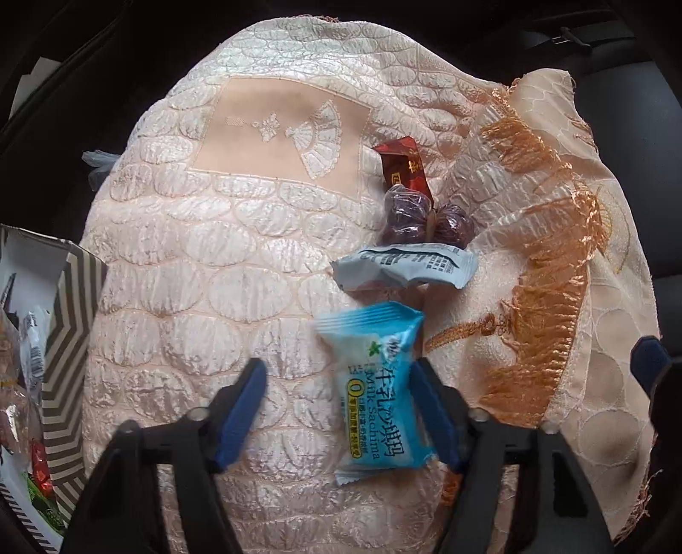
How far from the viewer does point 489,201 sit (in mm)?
164

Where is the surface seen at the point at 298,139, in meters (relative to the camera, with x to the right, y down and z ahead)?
(-0.030, -0.123, 0.182)

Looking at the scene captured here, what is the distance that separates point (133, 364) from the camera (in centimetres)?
10.2

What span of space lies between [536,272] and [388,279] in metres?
0.088

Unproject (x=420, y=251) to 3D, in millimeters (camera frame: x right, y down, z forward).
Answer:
(43, -21, 128)

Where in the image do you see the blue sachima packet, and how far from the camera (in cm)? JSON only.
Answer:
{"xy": [372, 399], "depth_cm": 10.1}

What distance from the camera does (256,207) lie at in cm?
15.4

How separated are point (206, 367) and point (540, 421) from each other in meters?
0.158

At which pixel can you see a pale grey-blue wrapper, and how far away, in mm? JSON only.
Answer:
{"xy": [404, 269], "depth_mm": 119}

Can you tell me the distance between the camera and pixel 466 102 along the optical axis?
0.658ft

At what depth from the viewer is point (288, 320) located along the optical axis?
129mm

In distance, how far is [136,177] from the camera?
5.23 inches

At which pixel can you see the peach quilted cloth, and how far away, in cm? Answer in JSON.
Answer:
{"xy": [213, 264], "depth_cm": 12.6}

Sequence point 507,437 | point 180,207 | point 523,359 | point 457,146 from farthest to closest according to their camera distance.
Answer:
point 457,146 → point 180,207 → point 523,359 → point 507,437

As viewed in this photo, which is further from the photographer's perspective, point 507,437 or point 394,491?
point 394,491

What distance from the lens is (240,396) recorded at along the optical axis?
8.4 centimetres

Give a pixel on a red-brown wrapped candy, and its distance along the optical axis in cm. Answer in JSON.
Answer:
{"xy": [404, 166], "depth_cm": 18.7}

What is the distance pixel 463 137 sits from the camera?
0.219m

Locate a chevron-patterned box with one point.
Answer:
(70, 324)

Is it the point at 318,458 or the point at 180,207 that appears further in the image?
the point at 180,207

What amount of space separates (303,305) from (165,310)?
0.073 m

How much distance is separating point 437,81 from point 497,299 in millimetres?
243
